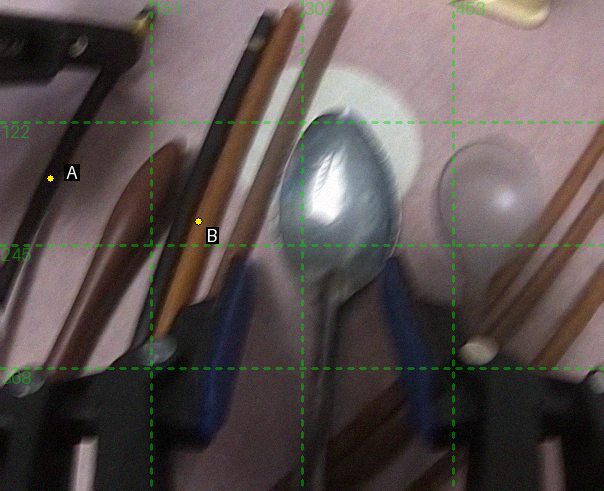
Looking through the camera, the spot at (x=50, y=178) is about 6 in away.
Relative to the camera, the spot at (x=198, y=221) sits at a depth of 5 in.
